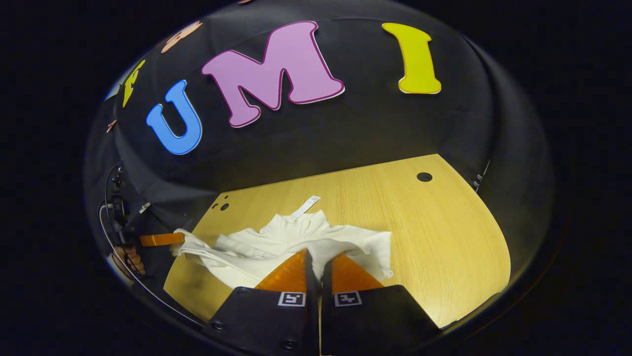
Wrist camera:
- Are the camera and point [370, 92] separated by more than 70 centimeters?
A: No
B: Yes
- A
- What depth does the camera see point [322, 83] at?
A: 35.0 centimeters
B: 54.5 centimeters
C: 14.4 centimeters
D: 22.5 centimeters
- A
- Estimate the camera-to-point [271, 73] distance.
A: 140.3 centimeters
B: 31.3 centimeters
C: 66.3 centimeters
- B
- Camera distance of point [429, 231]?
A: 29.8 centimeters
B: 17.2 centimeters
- A
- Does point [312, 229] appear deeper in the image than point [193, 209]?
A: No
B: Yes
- A
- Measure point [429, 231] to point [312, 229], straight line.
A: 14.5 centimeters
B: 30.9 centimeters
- B
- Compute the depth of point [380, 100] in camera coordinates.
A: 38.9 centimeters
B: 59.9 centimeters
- A
